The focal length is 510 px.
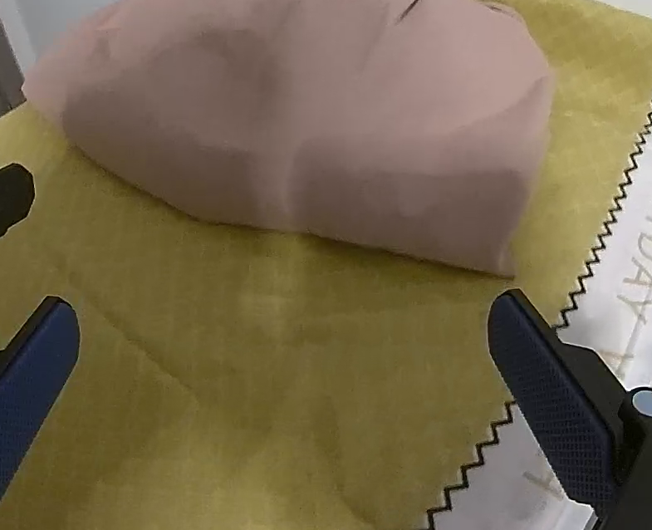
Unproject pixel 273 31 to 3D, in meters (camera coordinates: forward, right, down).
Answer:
(0.257, -0.028, -0.126)

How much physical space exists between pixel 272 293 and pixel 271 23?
0.501 ft

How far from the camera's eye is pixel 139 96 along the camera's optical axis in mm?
260

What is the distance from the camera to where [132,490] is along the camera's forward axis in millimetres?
165

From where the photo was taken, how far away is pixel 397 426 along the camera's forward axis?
179 mm

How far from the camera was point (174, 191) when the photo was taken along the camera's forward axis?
24.3cm

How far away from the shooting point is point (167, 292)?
0.222 m

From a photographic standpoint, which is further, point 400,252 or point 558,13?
point 558,13

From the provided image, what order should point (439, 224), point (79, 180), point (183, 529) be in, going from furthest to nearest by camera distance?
point (79, 180) → point (439, 224) → point (183, 529)

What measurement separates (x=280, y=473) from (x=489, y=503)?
72 millimetres

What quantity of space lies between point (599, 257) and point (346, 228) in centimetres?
11.8

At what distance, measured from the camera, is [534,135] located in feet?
0.669

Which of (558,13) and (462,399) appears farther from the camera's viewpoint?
(558,13)

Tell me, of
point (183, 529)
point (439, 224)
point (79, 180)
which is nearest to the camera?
point (183, 529)

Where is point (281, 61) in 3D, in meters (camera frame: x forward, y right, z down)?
(0.234, -0.021, -0.098)

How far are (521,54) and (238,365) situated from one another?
0.213 meters

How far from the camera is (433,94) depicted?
0.731 ft

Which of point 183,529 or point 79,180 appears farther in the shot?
point 79,180

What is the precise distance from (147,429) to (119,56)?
256mm

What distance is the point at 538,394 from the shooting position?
9.4 centimetres

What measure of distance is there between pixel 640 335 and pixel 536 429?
5.05 inches

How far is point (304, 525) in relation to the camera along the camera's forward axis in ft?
0.517

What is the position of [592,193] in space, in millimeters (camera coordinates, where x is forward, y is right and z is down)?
(237, 137, -31)
